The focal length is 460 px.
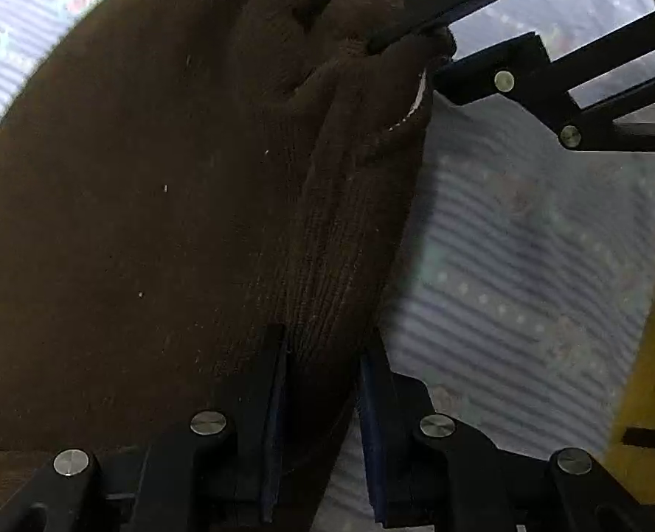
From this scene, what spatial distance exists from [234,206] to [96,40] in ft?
0.35

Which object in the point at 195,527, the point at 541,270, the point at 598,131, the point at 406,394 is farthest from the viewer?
the point at 541,270

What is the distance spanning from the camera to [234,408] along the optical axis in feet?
0.29

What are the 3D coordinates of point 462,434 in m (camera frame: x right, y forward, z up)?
(0.024, 0.075, -0.031)

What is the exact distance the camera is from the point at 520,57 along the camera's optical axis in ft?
0.40

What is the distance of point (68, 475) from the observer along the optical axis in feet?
0.20

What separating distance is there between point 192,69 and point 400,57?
80mm

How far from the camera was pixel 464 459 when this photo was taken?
6.9 cm

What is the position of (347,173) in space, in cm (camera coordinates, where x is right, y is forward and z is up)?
(0.6, 13.7, 2.8)

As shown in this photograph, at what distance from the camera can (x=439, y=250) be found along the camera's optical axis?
0.560ft

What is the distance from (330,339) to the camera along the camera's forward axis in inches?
4.92

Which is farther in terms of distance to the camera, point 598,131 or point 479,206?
point 479,206

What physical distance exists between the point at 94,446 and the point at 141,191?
0.09 metres

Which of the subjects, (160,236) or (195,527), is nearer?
(195,527)

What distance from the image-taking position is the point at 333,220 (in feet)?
0.44

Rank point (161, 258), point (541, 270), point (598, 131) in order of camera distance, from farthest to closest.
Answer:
point (541, 270)
point (161, 258)
point (598, 131)

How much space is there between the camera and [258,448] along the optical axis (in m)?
0.08

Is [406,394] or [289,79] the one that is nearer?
[406,394]

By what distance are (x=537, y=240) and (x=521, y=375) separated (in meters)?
0.06

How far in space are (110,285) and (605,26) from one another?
0.30m

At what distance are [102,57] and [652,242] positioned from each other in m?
0.27

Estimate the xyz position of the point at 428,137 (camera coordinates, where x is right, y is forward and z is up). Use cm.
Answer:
(4.3, 18.2, 5.4)

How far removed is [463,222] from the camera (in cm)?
17.4
